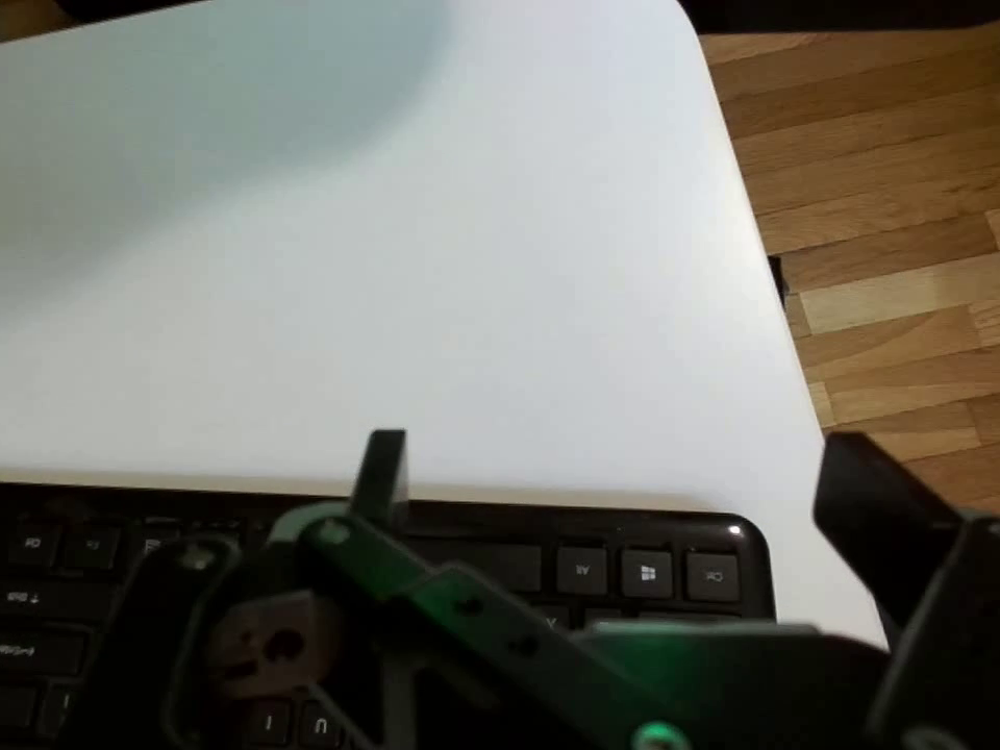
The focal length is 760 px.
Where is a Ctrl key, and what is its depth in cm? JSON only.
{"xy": [711, 577], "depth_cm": 27.8}
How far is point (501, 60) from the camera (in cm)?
35.5
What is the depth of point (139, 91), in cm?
36.4
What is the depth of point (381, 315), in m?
0.33
